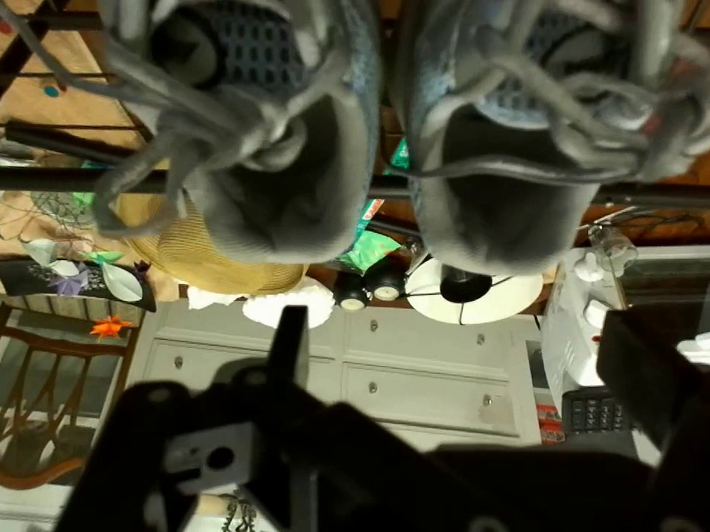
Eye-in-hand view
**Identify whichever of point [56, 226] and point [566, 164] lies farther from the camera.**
Point [56, 226].

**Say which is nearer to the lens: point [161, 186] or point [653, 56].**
Point [653, 56].

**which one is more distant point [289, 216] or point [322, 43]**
Point [289, 216].

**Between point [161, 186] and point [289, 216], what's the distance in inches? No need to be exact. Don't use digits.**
Seven inches.

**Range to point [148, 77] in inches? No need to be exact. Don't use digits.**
Five inches.

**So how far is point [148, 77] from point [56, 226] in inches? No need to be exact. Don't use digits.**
Twenty-nine inches.

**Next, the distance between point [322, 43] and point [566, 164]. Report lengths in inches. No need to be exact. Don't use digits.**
Three inches.

